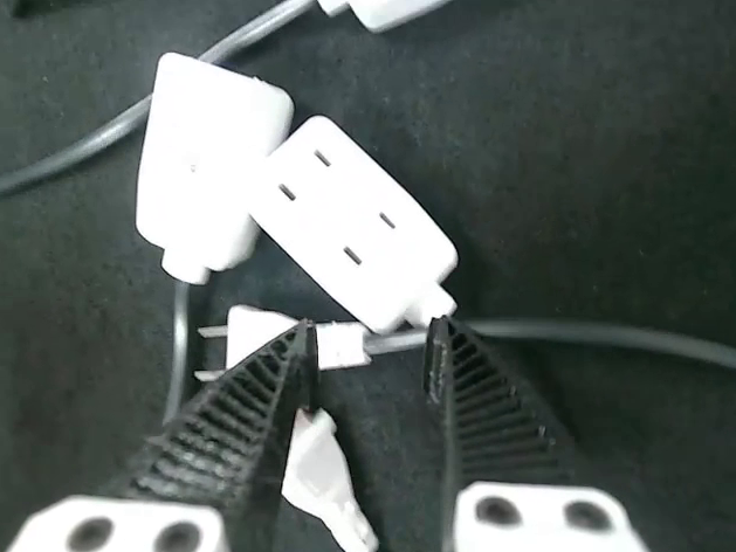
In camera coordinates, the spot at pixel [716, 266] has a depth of 12.4 centimeters.
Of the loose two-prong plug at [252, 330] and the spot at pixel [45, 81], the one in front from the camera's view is the loose two-prong plug at [252, 330].
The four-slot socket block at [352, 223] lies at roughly 12.8 centimeters from the camera.
